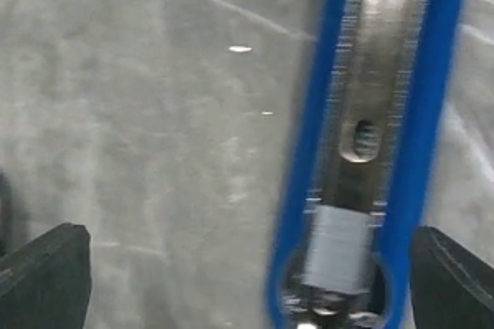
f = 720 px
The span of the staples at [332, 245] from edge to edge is 1.5 cm.
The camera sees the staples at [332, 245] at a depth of 17.7 cm.
